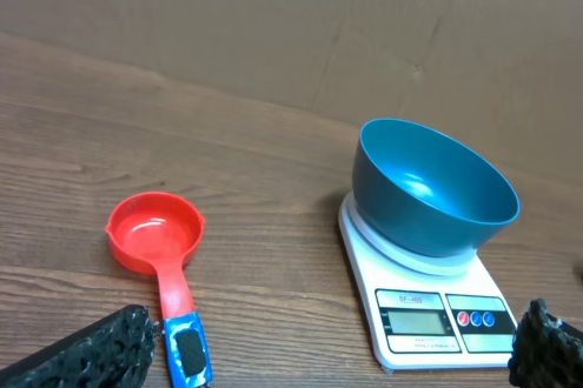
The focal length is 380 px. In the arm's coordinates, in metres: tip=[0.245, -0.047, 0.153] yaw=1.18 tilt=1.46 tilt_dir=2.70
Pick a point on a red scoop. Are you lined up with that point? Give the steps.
Red scoop: pixel (154, 227)
Spot straight below the gripper: below the image
Gap right in the image ≈ -0.096 m
Gap up in the image ≈ 0.173 m
Image right, in the arm's axes = (cos(yaw), sin(yaw)) = (cos(1.18), sin(1.18)) = (0.381, 0.925)
Image up, in the arm's axes = (-sin(yaw), cos(yaw)) = (-0.925, 0.381)
Move = gap right × image right + gap up × image up = -0.096 × (0.381, 0.925) + 0.173 × (-0.925, 0.381) = (-0.197, -0.023) m
Target = tip + move = (0.245, -0.047) + (-0.197, -0.023) = (0.048, -0.070) m
Length of the move = √((-0.197)² + (-0.023)²) = 0.198 m
Lined up (within 0.02 m)? 0.198 ≥ 0.02, so no
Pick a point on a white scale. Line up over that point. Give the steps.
White scale: pixel (442, 325)
Spot straight below the gripper: below the image
Gap right in the image ≈ 0.147 m
Gap up in the image ≈ 0.145 m
Image right, in the arm's axes = (cos(yaw), sin(yaw)) = (cos(1.18), sin(1.18)) = (0.381, 0.925)
Image up, in the arm's axes = (-sin(yaw), cos(yaw)) = (-0.925, 0.381)
Move = gap right × image right + gap up × image up = 0.147 × (0.381, 0.925) + 0.145 × (-0.925, 0.381) = (-0.078, 0.191) m
Target = tip + move = (0.245, -0.047) + (-0.078, 0.191) = (0.167, 0.144) m
Length of the move = √((-0.078)² + 0.191²) = 0.206 m
Lined up already (within 0.02 m)? 0.206 ≥ 0.02, so no
